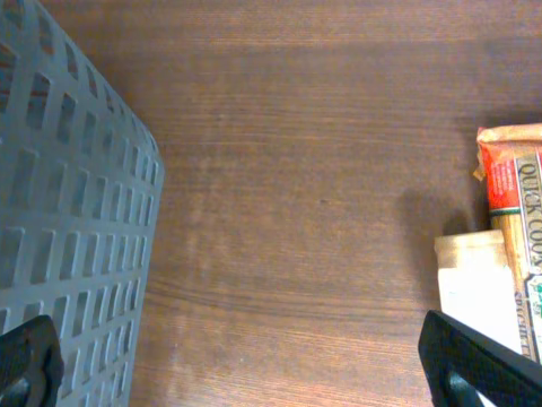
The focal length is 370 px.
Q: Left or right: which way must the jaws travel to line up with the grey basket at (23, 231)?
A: Left.
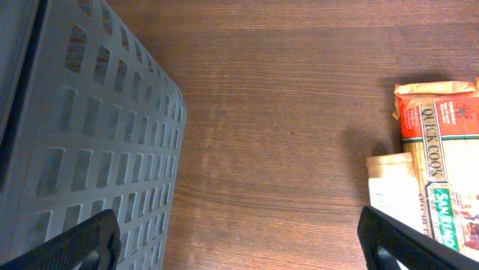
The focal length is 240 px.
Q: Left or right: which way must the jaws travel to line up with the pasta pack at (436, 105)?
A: Right.
